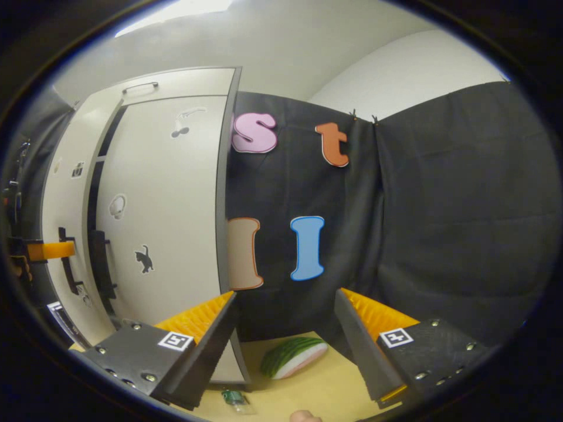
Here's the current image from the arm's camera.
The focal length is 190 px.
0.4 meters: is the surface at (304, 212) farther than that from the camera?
yes
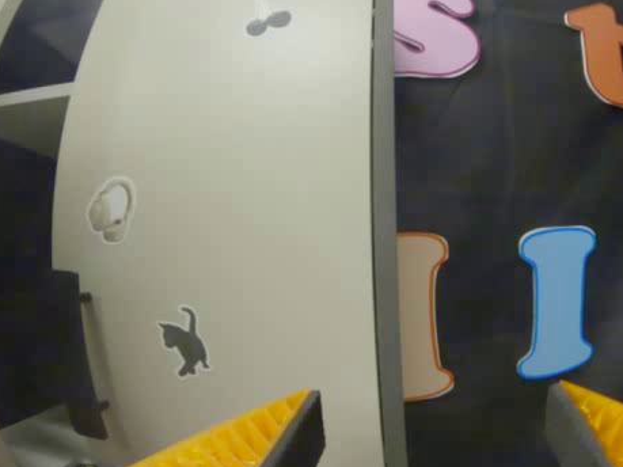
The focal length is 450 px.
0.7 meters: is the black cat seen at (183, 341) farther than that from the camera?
no
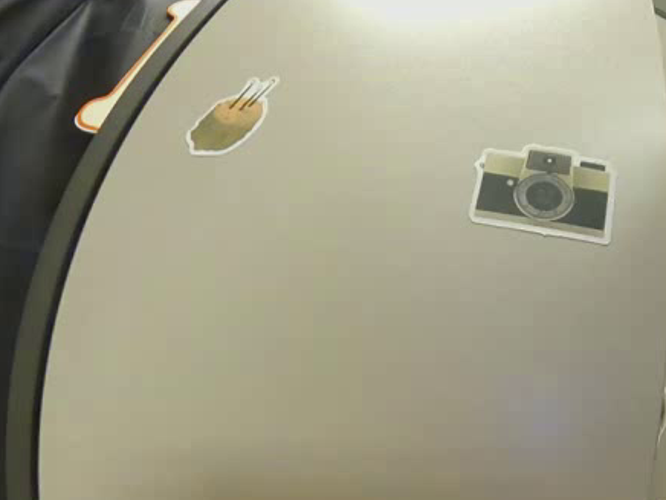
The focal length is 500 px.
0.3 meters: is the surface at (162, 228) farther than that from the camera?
no
